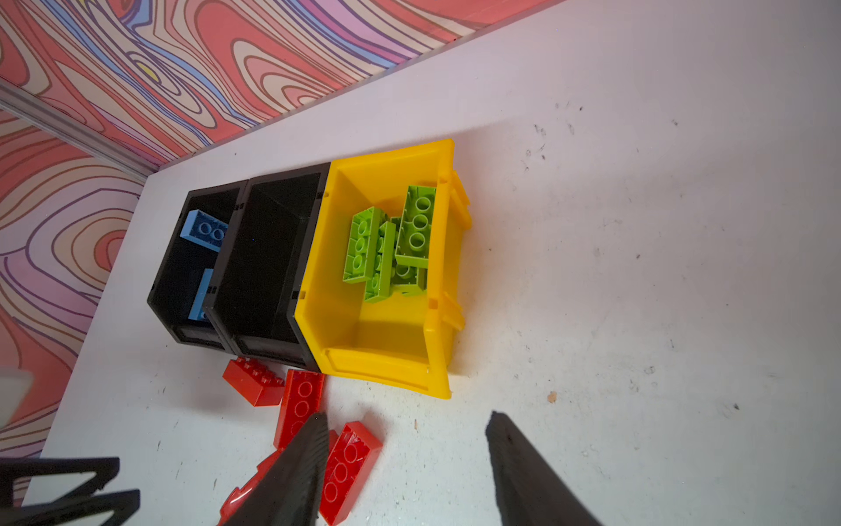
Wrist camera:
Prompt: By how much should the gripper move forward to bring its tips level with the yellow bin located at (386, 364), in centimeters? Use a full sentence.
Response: The gripper's remaining advance to be level with the yellow bin located at (386, 364) is 11.4 centimetres.

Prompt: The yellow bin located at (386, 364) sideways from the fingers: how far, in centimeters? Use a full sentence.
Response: The lateral move that lines the hand up with the yellow bin located at (386, 364) is 1.9 centimetres left.

